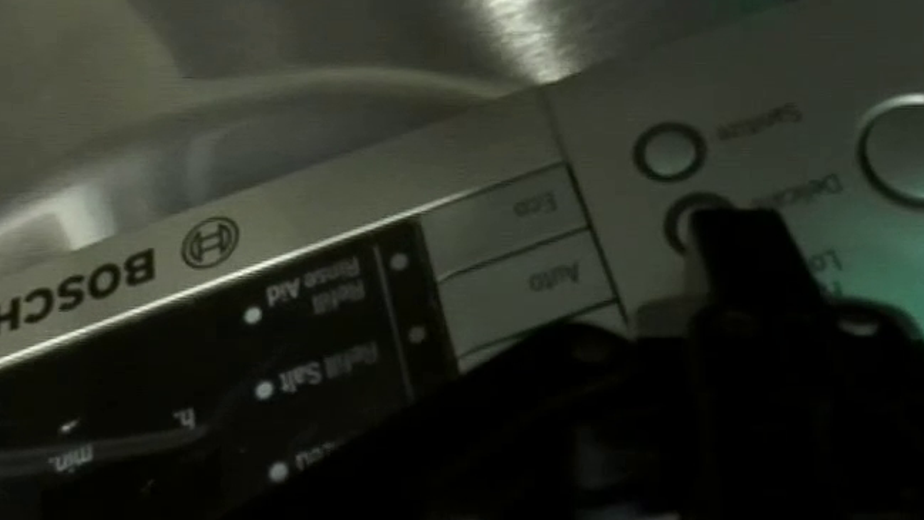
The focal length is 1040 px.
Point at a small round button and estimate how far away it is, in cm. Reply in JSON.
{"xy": [671, 148], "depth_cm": 19.3}
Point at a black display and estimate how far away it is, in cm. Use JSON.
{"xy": [26, 483], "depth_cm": 18.3}
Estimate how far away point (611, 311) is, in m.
0.178
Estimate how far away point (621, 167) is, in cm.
19.2
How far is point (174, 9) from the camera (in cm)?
27.7
